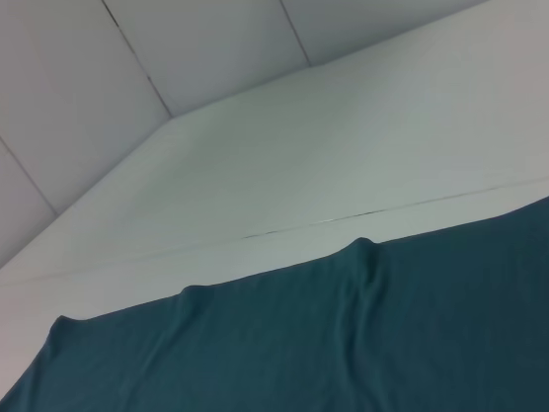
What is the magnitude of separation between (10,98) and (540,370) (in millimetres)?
1011

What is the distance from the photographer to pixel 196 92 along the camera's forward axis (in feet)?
4.316

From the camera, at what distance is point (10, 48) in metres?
1.087

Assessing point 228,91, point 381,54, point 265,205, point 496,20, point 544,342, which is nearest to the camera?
point 544,342

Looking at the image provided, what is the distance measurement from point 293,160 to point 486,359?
47.1 cm

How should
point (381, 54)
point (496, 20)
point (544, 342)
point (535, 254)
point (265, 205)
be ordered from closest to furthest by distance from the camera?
point (544, 342)
point (535, 254)
point (265, 205)
point (496, 20)
point (381, 54)

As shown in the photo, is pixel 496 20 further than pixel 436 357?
Yes

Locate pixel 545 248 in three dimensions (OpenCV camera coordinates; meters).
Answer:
(0.183, 0.029, 0.410)

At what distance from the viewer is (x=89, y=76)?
121.9 cm

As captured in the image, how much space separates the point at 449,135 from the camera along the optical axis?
0.628m

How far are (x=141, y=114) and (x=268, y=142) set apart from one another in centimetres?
52.1

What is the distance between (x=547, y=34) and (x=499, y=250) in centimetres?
42.7

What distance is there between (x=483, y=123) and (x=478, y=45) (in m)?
0.256

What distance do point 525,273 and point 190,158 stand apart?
720 mm

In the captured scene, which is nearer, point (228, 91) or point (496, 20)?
point (496, 20)

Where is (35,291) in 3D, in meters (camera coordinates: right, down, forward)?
(-0.332, 0.119, 0.833)

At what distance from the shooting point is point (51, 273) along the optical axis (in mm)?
865

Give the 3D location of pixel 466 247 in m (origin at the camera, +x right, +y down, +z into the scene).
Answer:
(0.143, 0.031, 0.451)

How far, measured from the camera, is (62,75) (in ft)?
3.835

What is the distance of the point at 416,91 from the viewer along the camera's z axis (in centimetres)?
79.0

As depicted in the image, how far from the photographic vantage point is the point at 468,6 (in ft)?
3.266

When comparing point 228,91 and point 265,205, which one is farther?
point 228,91

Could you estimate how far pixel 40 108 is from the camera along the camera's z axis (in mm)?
1125
